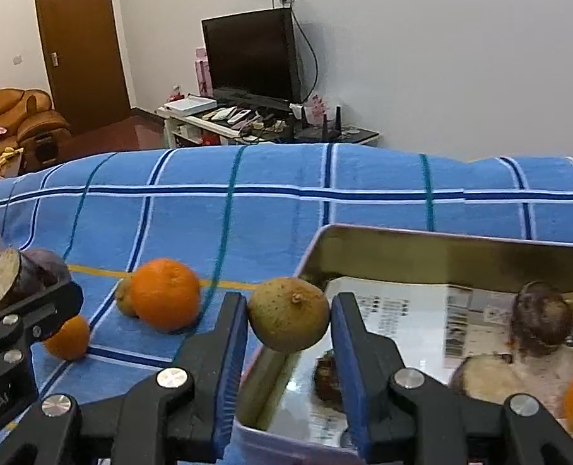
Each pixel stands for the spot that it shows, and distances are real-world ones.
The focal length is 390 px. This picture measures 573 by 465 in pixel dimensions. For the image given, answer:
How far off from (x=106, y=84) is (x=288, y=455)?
15.318 feet

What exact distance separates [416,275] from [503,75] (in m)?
1.124

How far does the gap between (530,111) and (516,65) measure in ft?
0.503

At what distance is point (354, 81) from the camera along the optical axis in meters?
1.546

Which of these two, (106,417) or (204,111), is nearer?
(106,417)

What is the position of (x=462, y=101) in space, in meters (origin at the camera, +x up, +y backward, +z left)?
(0.449, -1.201, -0.617)

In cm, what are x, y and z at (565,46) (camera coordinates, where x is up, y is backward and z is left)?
(52.7, -81.6, -82.2)

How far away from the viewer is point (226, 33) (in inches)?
73.96

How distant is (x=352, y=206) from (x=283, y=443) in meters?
0.196

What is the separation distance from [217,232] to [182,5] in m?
2.807

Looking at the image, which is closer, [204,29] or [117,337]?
[117,337]

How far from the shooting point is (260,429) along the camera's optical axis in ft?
0.588

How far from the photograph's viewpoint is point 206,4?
7.208 ft

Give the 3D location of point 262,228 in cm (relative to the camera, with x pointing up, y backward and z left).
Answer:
(0.3, -30.1, 1.9)

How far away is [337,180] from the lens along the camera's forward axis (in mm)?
301

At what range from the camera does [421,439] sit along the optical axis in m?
0.061

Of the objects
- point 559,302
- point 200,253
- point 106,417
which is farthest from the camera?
point 200,253

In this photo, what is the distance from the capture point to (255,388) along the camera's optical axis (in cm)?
17.0

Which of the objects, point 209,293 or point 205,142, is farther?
point 205,142

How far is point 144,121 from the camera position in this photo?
13.056 feet

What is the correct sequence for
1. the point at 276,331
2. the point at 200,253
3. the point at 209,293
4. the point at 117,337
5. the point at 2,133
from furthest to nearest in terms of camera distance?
1. the point at 2,133
2. the point at 200,253
3. the point at 209,293
4. the point at 117,337
5. the point at 276,331

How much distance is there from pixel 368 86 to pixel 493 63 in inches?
22.43

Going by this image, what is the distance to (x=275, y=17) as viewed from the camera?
1547 millimetres
